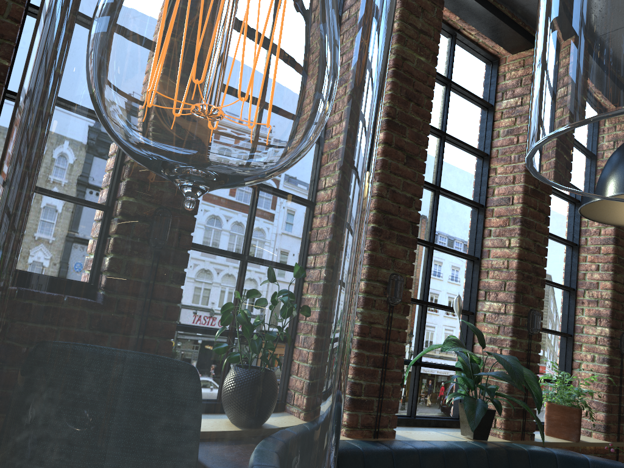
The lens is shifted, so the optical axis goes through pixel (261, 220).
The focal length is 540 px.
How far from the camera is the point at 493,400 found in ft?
9.05

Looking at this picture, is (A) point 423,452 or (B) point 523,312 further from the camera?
(B) point 523,312

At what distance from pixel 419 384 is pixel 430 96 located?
160 centimetres

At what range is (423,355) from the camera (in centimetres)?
308

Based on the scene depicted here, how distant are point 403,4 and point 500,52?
1.20m

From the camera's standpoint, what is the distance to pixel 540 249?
10.8ft

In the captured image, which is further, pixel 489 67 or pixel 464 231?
pixel 489 67

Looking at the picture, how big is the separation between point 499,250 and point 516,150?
0.64 meters

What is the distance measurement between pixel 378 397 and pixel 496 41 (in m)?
2.37

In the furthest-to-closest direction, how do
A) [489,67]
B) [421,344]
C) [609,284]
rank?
1. [609,284]
2. [489,67]
3. [421,344]

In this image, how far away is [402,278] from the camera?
2.50 m

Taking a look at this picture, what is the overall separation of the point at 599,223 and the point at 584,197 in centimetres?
238

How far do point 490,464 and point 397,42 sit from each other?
212cm

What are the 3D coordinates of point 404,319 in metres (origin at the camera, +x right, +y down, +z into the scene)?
(0.69, 0.48, 2.58)

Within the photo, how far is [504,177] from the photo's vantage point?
336cm

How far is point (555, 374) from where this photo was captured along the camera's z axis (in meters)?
3.87

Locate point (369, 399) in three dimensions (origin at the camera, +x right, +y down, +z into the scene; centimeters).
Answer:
(49, 81, 242)

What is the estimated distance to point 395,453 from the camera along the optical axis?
2.27 m

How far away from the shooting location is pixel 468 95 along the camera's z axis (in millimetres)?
3439

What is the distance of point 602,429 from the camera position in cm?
368

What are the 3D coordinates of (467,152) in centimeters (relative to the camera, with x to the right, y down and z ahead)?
(131, -43, 342)

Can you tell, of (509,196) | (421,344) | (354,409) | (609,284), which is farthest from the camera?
(609,284)
